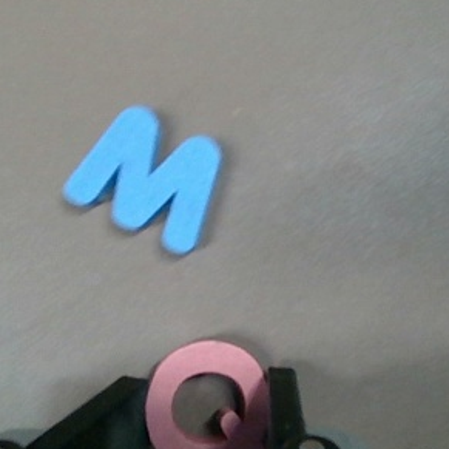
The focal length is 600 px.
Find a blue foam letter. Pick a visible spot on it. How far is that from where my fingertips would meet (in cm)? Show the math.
Where the fingertips would meet: pixel (201, 419), depth ≈ 16.4 cm
Blue foam letter: pixel (119, 164), depth ≈ 16.2 cm
Forward = object depth - fingertip depth = 16.2 - 16.4 = -0.2 cm
Right of the fingertips ≈ -2.2 cm
Down from the fingertips ≈ -7.0 cm
Straight-line distance = √(forward² + right² + down²) = √((-0.2)² + (-2.2)² + (-7.0)²) = 7.3 cm
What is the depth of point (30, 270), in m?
0.164
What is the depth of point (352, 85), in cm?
17.4
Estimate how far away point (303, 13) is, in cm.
17.8
